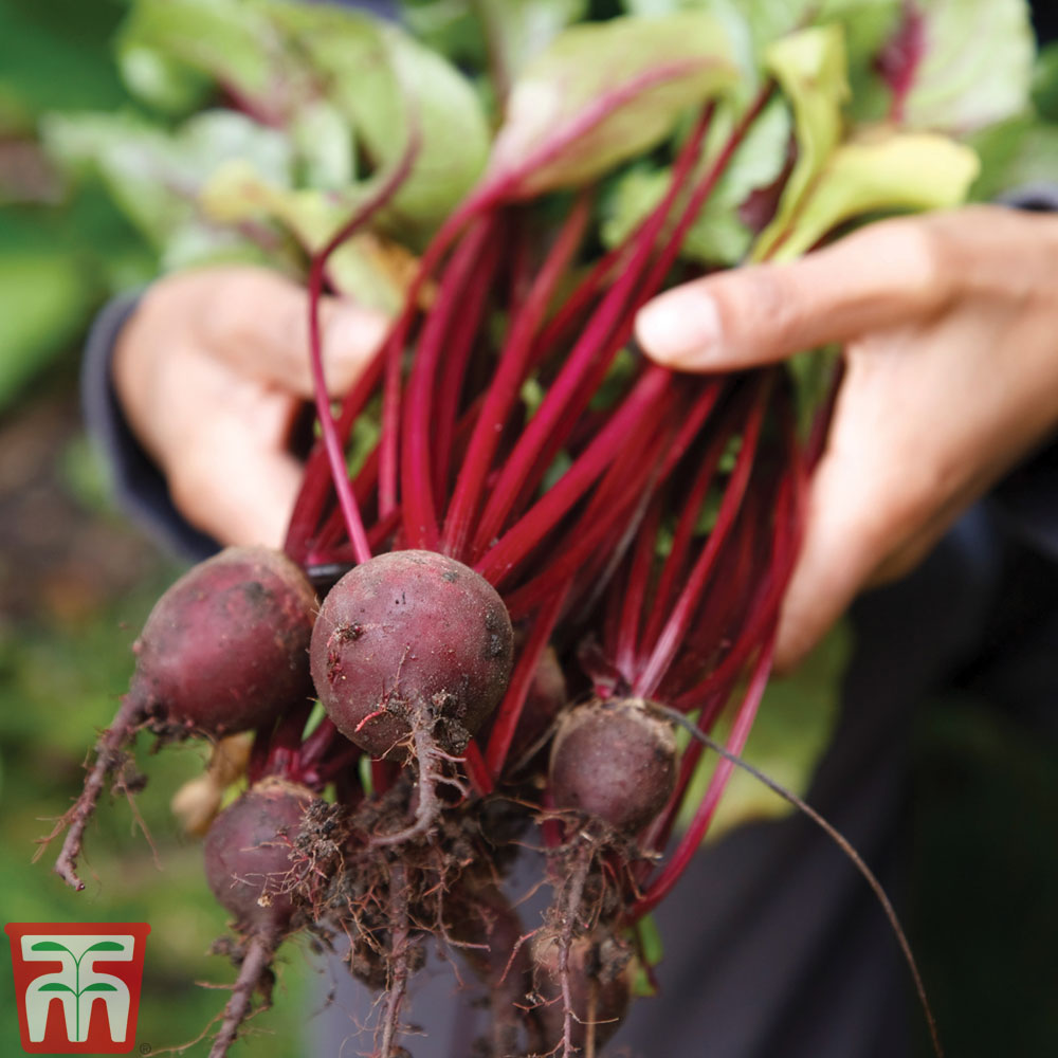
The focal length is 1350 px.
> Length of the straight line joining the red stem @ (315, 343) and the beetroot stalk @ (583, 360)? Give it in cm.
Approximately 5.8 centimetres.
